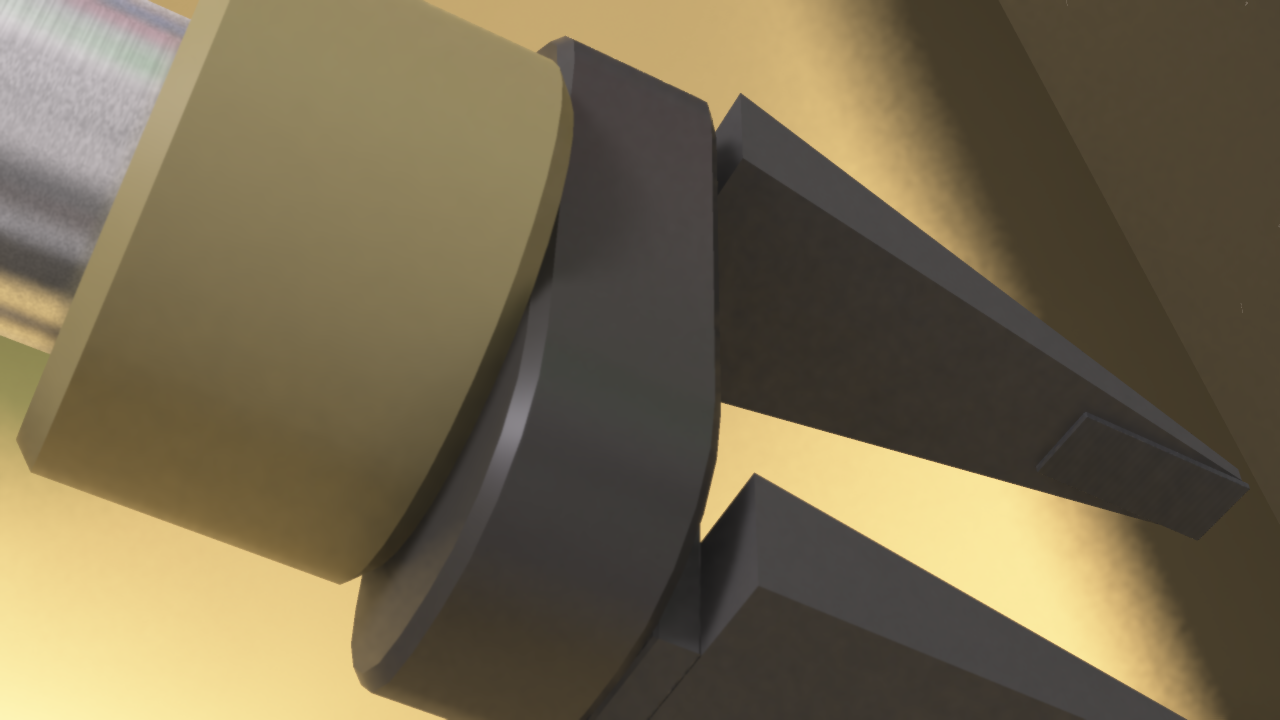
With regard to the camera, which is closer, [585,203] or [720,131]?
[585,203]

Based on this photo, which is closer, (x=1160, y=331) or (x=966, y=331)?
(x=966, y=331)

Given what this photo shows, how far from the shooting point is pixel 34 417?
8.21 inches

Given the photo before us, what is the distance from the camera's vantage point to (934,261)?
0.918 ft

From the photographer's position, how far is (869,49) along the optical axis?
52.2 centimetres

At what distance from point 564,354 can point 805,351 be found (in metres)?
0.088

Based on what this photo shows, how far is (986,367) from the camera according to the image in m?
0.285

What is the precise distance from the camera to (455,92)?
21.1 centimetres

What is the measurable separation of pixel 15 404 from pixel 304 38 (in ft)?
0.870

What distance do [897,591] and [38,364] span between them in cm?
29.5

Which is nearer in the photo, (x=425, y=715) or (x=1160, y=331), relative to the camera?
(x=425, y=715)

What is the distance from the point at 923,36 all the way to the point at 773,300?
0.268 metres

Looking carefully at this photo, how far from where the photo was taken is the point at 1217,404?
1.439ft

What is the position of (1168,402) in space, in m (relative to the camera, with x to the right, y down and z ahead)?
(0.125, 0.010, 0.440)

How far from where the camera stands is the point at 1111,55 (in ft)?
1.524

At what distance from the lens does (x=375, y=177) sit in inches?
7.96

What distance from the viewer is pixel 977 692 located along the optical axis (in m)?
0.215

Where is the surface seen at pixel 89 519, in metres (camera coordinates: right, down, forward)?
(-0.125, 0.036, 0.420)

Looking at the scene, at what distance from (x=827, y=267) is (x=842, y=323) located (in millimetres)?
11

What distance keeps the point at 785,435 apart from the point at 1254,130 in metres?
0.124

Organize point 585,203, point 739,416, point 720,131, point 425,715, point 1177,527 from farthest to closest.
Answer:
point 739,416
point 425,715
point 1177,527
point 720,131
point 585,203

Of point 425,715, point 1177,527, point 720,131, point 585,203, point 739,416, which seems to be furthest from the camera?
point 739,416

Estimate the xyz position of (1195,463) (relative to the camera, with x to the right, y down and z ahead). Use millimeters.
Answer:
(88, 16, 295)
